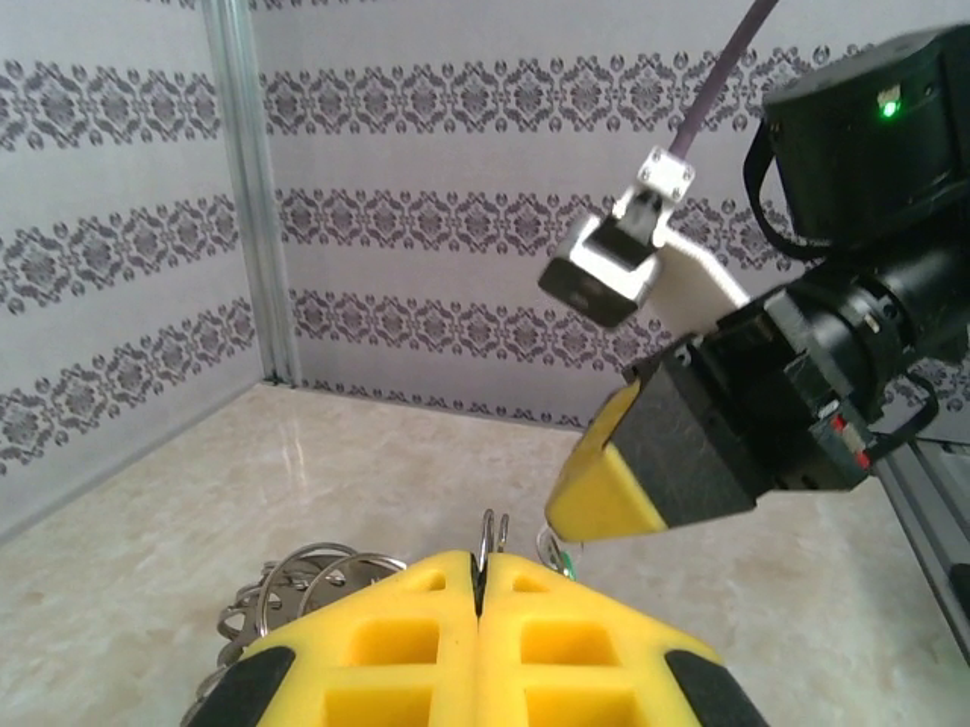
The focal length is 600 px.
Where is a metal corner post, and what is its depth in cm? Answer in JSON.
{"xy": [267, 299], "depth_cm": 80.7}
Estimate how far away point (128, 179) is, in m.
0.610
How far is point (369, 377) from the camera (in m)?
0.829
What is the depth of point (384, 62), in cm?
65.9
